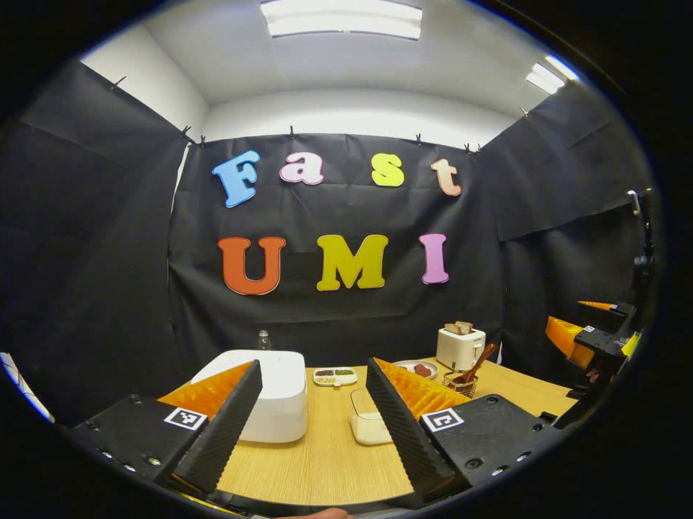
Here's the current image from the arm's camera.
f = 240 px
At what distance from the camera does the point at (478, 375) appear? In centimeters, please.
59.1 centimeters.
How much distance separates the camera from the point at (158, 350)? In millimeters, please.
669 millimeters.
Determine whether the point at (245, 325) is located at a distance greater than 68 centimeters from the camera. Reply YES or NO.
YES.
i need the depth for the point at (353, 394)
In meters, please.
0.577 meters.
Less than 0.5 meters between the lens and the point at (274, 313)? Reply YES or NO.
NO.
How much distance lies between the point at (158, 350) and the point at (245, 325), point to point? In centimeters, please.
44.4 centimeters.
